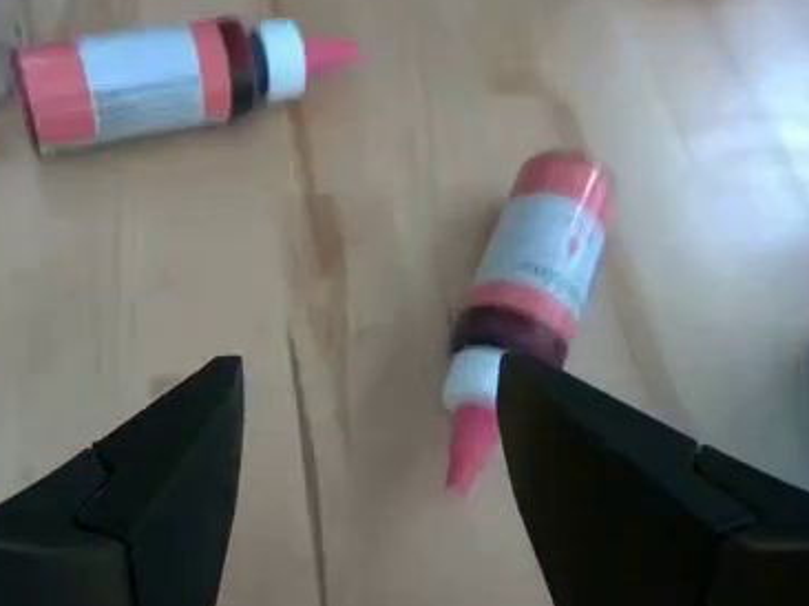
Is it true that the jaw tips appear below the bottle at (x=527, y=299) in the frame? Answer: yes
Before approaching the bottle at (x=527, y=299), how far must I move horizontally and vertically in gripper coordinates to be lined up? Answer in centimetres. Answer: right 5.2, then down 2.8
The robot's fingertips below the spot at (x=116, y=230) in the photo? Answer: yes
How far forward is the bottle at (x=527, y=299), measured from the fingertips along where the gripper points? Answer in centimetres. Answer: 10.3
